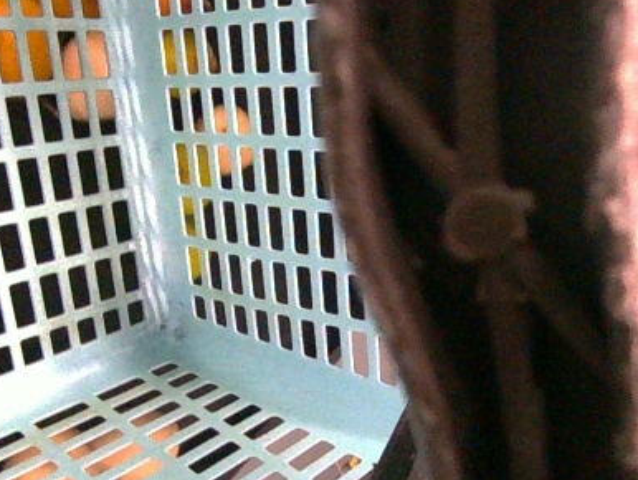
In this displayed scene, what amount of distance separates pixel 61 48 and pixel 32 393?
162mm

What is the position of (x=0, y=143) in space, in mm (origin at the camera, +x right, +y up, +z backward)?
(-138, 42, -307)

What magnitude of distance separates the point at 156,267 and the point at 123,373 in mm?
57

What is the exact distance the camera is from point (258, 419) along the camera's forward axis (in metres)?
0.314

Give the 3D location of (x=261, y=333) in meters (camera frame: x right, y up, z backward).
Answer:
(-0.031, -0.053, -0.380)

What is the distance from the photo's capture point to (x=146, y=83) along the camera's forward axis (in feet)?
1.099

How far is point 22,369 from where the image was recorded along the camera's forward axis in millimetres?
326

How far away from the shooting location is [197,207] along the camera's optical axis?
0.343 metres

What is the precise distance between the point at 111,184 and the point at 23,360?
0.095 metres

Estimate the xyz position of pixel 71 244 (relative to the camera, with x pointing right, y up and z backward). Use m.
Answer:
(-0.119, -0.002, -0.336)

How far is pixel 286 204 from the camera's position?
12.06 inches

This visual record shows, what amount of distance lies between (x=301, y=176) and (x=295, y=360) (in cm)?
9.1

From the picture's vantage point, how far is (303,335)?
0.322 m

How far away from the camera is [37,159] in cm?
30.7

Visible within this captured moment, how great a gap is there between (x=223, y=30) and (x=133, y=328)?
162 millimetres

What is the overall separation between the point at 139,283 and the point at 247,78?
125 millimetres

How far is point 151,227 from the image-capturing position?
35.8cm

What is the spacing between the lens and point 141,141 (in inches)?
13.58
